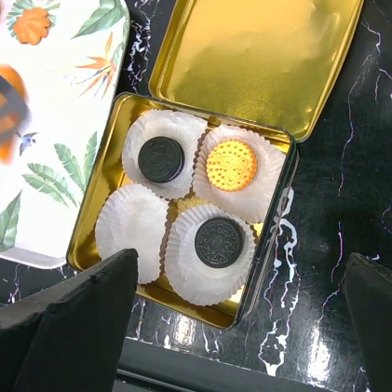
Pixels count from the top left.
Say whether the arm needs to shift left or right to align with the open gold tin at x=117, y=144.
Left
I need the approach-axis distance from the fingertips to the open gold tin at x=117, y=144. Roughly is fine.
20 centimetres
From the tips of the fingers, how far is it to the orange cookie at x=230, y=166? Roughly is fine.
20 centimetres
